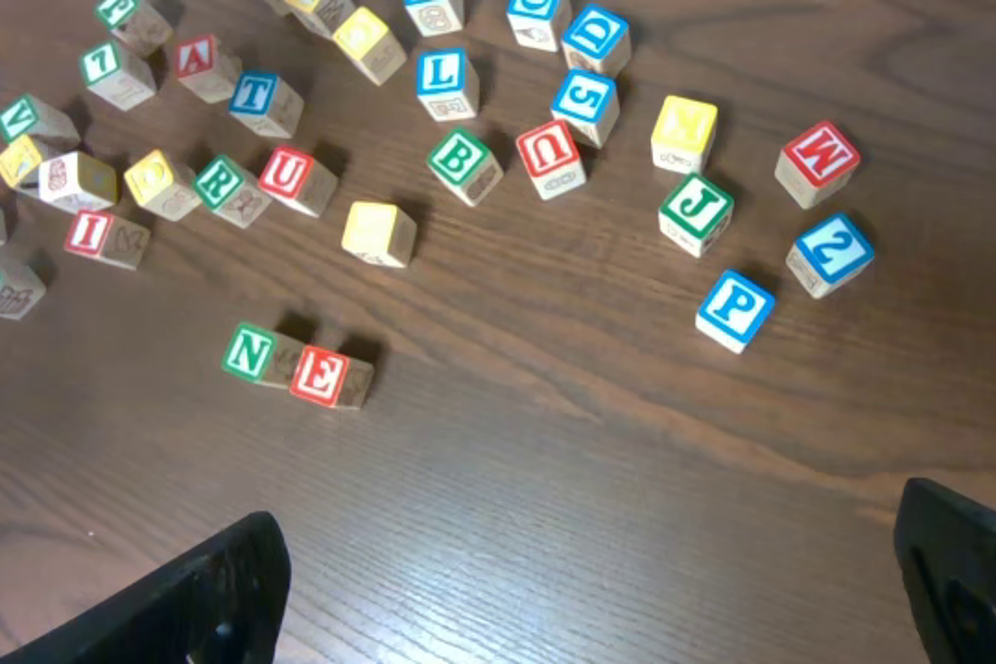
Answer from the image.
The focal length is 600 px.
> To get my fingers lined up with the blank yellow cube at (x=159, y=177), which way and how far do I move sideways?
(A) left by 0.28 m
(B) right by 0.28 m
(A)
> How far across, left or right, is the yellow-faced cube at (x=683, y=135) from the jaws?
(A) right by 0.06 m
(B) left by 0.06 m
(A)
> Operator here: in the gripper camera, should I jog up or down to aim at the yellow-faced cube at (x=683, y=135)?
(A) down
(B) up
(B)
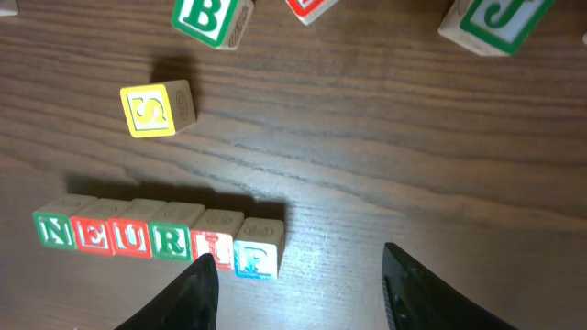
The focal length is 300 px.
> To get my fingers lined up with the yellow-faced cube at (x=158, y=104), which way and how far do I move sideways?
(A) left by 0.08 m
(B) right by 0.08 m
(A)
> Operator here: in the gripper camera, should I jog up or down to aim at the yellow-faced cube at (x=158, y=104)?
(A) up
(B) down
(A)
